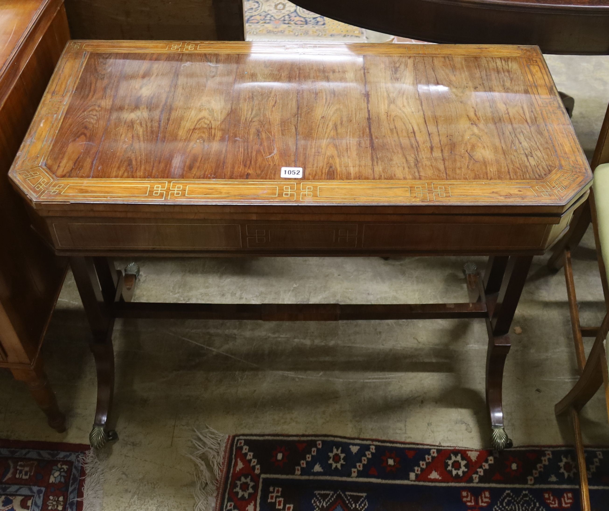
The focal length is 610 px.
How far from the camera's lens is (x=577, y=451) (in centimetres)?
167

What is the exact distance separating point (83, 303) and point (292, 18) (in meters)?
2.26

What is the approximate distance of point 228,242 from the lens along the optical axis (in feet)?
4.34

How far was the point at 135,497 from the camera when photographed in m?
1.69

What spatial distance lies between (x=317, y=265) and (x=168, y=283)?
545mm

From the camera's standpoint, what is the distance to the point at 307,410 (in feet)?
6.10

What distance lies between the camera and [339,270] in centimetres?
224

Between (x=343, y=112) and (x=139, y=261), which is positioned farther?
(x=139, y=261)

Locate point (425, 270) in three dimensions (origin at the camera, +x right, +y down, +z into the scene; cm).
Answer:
(44, 5, 223)

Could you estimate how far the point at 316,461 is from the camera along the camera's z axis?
175cm

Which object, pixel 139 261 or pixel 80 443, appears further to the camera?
pixel 139 261

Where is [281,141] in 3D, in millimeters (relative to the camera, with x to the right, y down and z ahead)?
(-52, -256, 1371)

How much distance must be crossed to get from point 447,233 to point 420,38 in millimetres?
756

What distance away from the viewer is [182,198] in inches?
48.8

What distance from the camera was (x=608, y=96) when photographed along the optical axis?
288cm

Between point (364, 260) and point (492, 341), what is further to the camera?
point (364, 260)

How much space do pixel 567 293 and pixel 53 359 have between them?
1714mm

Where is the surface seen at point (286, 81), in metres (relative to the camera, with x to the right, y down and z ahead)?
(-0.05, -0.43, 1.52)

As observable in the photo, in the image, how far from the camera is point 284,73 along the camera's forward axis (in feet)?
5.06

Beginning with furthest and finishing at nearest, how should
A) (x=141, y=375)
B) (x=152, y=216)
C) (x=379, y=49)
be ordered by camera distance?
1. (x=141, y=375)
2. (x=379, y=49)
3. (x=152, y=216)

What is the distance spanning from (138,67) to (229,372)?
96 cm

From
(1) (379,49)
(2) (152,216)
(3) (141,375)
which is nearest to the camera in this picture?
(2) (152,216)

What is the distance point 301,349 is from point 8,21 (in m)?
1.26
